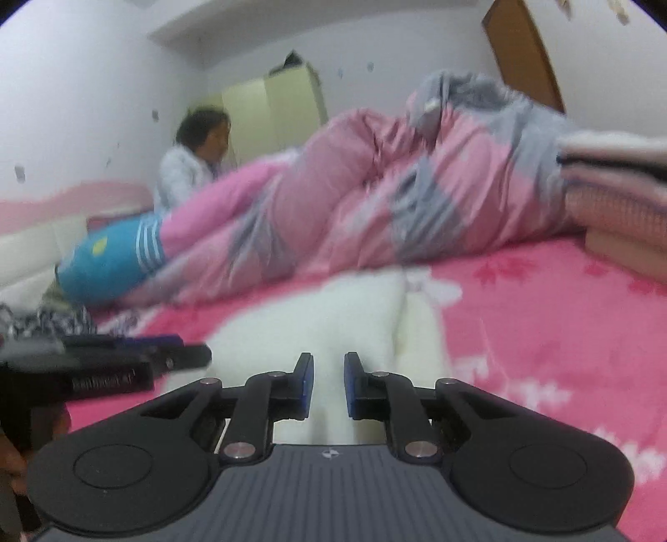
Query: Measure pixel [160, 122] to pixel [487, 219], straight line.
A: 127 centimetres B: 225 centimetres
Result: B: 225 centimetres
Query: Find the depth of pixel [402, 42].
A: 68 centimetres B: 205 centimetres C: 99 centimetres D: 142 centimetres
Result: B: 205 centimetres
Query: What depth would a depth sensor at the camera report for pixel [167, 170]?
A: 216 centimetres B: 149 centimetres C: 315 centimetres D: 102 centimetres
Result: D: 102 centimetres
Query: how far away is pixel [445, 230] from pixel [274, 165]
A: 69 centimetres B: 150 centimetres C: 47 centimetres D: 102 centimetres
Result: C: 47 centimetres
Query: If you stretched a string from pixel [487, 145] straight to pixel [167, 170], how long would it be?
A: 108 centimetres B: 257 centimetres C: 166 centimetres
Result: A: 108 centimetres
Query: Which has the lower depth value, pixel [445, 230] or pixel [160, 122]?
A: pixel [445, 230] B: pixel [160, 122]
Result: A: pixel [445, 230]
